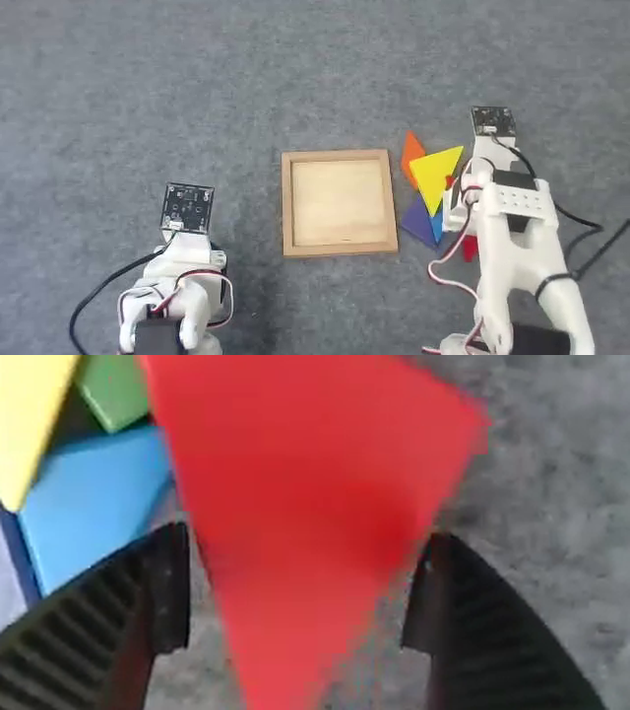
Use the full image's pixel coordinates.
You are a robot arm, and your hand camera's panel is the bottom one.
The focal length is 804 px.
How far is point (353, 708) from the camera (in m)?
0.148
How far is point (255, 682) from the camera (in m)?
0.127
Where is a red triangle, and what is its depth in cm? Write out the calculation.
Pixel: (285, 428)
Endpoints: (175, 468), (441, 381)
Size in pixels = √((441 - 175)² + (468 - 381)²) = 280 px
Physical size ≈ 3.9 cm
Depth = focal length · physical size / size in pixels = 804 · 3.9 / 280 = 11.2 cm
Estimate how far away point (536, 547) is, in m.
0.139
